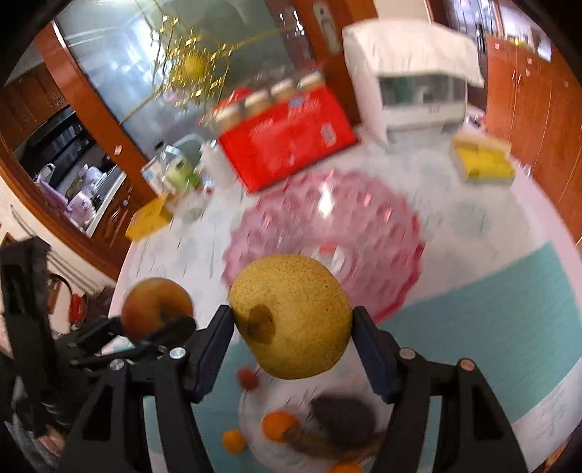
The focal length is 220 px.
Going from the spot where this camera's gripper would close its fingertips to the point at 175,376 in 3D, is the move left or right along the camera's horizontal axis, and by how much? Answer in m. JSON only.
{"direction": "left", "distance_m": 0.040}

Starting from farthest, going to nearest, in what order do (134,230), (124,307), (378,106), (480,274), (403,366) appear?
(134,230)
(378,106)
(480,274)
(124,307)
(403,366)

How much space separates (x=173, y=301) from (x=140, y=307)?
3.0 cm

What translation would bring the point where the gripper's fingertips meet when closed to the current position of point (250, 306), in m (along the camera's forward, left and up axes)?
(-0.026, 0.021, 0.009)

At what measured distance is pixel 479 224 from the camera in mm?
273

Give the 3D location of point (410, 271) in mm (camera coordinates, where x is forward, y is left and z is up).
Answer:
(221, -131, -23)

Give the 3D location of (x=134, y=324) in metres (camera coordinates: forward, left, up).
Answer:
(0.127, 0.116, -0.054)

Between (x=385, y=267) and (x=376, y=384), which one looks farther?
(x=385, y=267)

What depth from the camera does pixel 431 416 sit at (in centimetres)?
17.0

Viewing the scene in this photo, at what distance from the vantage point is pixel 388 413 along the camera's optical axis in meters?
0.19

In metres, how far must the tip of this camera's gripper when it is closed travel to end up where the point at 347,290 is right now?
0.19

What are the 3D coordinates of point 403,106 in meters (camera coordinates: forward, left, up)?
(0.329, -0.220, 0.284)

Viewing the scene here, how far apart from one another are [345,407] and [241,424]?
0.518ft

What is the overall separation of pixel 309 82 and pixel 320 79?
26 millimetres

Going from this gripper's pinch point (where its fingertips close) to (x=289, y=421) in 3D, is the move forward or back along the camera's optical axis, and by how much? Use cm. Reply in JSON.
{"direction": "forward", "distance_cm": 7.0}

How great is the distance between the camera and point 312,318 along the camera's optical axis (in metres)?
0.10

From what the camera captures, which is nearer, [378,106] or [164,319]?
[164,319]

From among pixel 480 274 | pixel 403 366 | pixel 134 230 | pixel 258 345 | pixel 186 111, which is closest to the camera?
pixel 403 366

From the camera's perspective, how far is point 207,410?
0.845 feet

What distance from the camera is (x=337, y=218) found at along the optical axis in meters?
0.36

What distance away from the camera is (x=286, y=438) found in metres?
0.17

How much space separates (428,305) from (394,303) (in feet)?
0.30

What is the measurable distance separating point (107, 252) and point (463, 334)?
161.2cm

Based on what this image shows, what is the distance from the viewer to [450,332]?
218 mm

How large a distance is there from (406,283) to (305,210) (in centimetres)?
21.6

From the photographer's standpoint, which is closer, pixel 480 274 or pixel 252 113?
pixel 480 274

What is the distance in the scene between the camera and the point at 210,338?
0.08 meters
